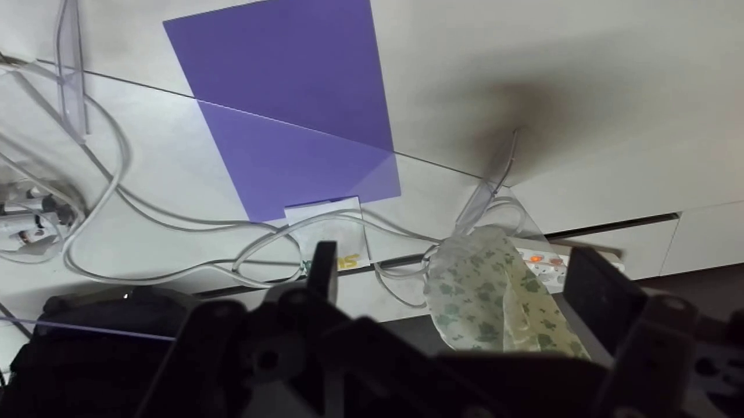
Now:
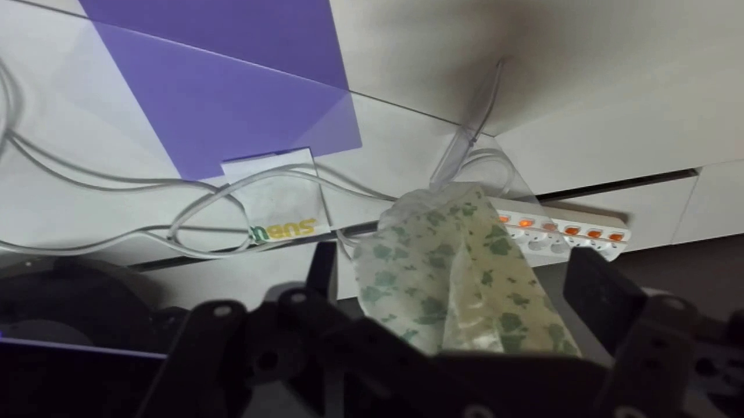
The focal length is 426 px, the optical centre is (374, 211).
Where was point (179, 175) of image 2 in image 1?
[248, 218]
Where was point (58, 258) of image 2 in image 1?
[134, 287]
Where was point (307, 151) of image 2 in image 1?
[356, 199]
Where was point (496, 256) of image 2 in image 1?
[529, 293]
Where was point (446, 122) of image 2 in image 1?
[471, 176]
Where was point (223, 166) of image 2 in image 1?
[285, 211]
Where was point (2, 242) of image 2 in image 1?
[90, 273]
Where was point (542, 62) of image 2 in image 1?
[549, 131]
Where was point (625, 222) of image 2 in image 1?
[619, 257]
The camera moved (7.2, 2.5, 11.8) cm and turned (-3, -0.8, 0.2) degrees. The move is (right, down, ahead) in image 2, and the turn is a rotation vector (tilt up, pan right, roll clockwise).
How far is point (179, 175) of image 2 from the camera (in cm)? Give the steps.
In image 1: (248, 218)
Lens distortion: small
With the camera's turn undone = (248, 218) rotated by (3, 0.8, -0.2) degrees = (254, 196)
Shift in x = 254 - 179 = 75 px
Pixels from centre = 254 - 374 = -120 px
Depth = (focal length * move right - pixels from centre * move ahead) / shift = (426 * 7.2 - (-120) * 11.8) / 75 = (3067.2 - (-1416)) / 75 = 4483.2 / 75 = 59.8 cm
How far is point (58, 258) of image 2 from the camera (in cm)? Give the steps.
In image 1: (134, 287)
Lens distortion: small
With the camera's turn undone = (134, 287) rotated by (3, 0.8, -0.2) degrees = (144, 264)
Shift in x = 144 - 58 = 86 px
Pixels from centre = 144 - 374 = -230 px
Depth = (focal length * move right - pixels from centre * move ahead) / shift = (426 * 7.2 - (-230) * 11.8) / 86 = (3067.2 - (-2714)) / 86 = 5781.2 / 86 = 67.2 cm
